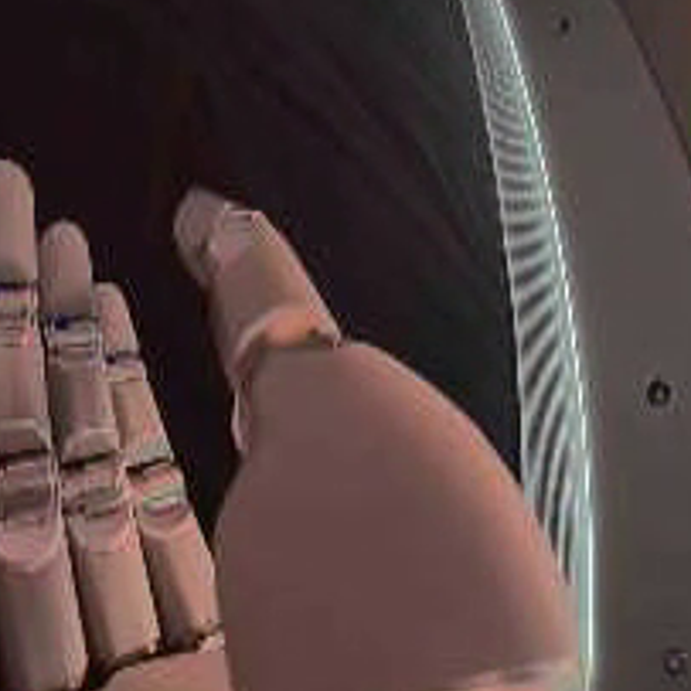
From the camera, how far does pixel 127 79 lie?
666 mm

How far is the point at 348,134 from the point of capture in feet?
3.539

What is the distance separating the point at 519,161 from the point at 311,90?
1031 mm

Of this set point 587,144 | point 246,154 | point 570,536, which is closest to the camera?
point 246,154

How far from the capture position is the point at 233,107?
2.722 feet

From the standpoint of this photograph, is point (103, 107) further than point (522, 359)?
No

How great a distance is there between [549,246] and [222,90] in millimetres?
1247

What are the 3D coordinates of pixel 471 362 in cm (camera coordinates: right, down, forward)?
(33.9, 3.4, 123.2)

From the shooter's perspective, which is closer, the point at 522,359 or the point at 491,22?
the point at 522,359

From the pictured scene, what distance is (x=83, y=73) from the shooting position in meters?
0.606

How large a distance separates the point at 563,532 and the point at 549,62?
60.29 inches

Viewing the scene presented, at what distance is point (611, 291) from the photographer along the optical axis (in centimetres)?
144.2

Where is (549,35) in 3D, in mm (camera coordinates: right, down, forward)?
(964, -1099, 1856)

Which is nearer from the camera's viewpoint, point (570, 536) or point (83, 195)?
point (83, 195)

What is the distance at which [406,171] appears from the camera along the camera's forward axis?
1.231m

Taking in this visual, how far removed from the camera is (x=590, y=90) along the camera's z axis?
165.8cm

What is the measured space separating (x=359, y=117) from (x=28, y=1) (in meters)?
0.789

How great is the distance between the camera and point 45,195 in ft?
1.725

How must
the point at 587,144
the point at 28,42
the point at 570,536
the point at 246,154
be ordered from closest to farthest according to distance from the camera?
1. the point at 28,42
2. the point at 246,154
3. the point at 570,536
4. the point at 587,144

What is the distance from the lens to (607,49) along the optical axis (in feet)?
5.336

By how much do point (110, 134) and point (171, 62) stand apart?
0.200 m

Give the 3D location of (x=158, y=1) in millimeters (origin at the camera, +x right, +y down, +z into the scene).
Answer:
(-335, -547, 754)

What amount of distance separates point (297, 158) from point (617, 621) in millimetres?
1307
